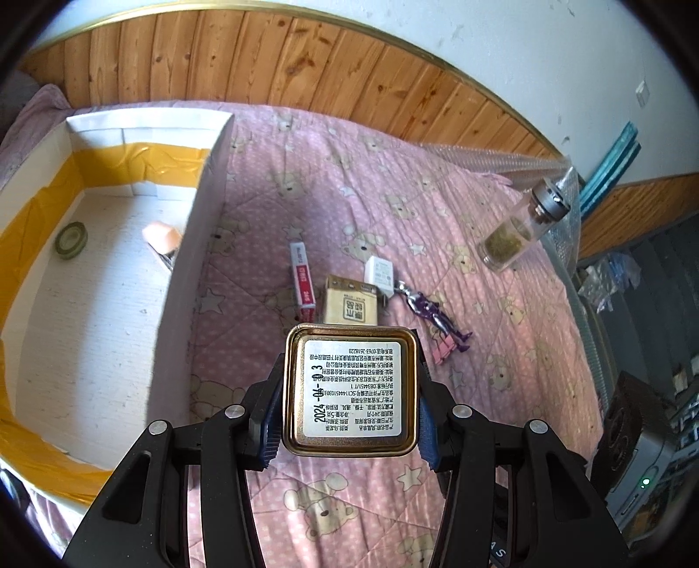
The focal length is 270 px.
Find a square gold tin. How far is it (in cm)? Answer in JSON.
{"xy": [350, 379], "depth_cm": 8.5}
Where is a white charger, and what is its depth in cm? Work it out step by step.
Position in the image: (377, 269)
Opposite edges: (364, 277), (393, 277)
Size in the image = 393 - 364 = 29 px
True size ~ 3.3 cm
Distance from the camera = focal length * true size / size in the image = 270 * 3.3 / 29 = 30.7 cm
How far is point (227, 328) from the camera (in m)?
0.22
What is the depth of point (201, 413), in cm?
17.9
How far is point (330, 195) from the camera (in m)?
0.36
